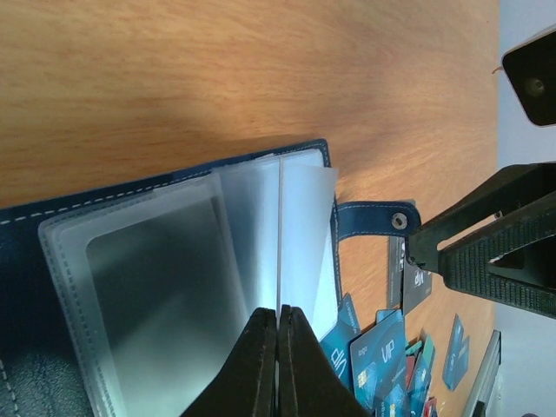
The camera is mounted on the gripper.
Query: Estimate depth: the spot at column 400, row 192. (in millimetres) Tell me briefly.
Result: The z-distance from the camera to the spot at column 400, row 192 is 278 millimetres.
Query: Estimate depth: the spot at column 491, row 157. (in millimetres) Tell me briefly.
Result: The z-distance from the camera to the spot at column 491, row 157 is 574 millimetres.
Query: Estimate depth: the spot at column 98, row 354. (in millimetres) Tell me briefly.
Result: The z-distance from the camera to the spot at column 98, row 354 is 96 millimetres.
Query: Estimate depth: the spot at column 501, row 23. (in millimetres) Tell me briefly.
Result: The z-distance from the camera to the spot at column 501, row 23 is 603 millimetres.
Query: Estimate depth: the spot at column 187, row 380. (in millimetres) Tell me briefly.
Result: The z-distance from the camera to the spot at column 187, row 380 is 118 millimetres.
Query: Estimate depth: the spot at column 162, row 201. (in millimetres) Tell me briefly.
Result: The z-distance from the camera to the spot at column 162, row 201 is 108 millimetres.
